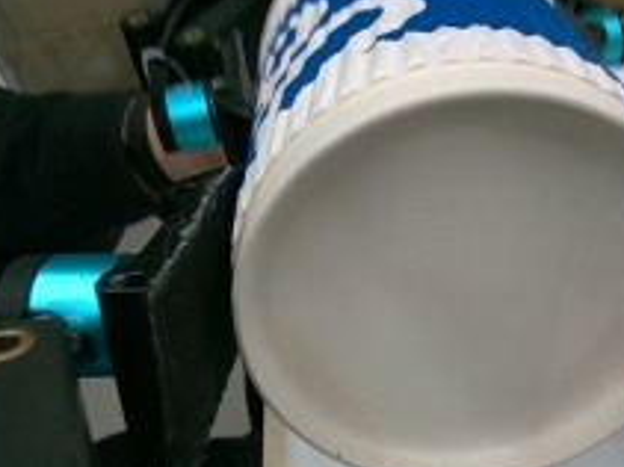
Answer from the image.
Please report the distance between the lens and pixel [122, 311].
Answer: 0.078 meters
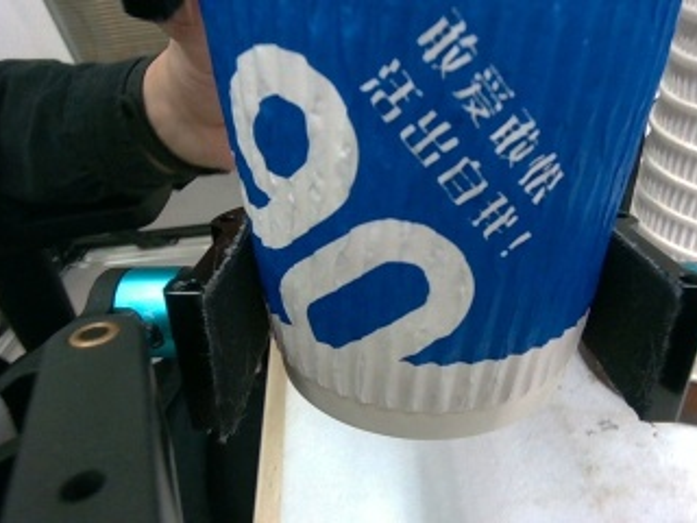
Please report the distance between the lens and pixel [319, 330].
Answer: 0.083 meters
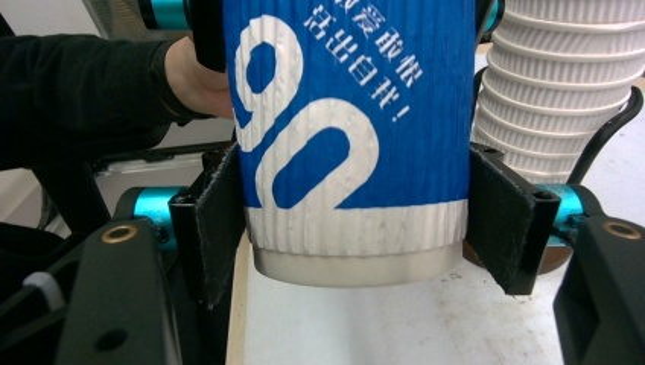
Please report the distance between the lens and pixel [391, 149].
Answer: 0.077 meters
